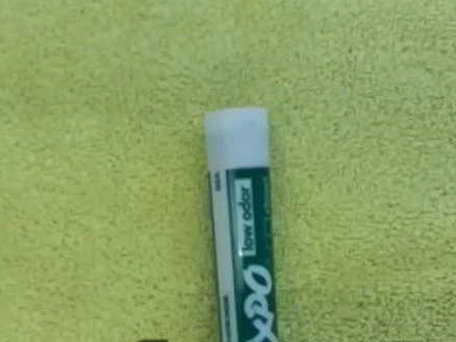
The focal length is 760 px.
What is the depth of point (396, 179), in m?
0.228
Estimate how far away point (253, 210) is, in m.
0.214
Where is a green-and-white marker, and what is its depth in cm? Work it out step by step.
Location: (236, 126)
Edge pixels: (218, 314), (275, 310)
Span in pixels = sqrt((275 - 218)^2 + (314 - 310)^2) = 57 px
True span ≈ 1.7 cm
Distance from the camera = focal length * true span / span in pixels = 760 * 1.7 / 57 = 22.7 cm
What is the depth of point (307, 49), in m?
0.226
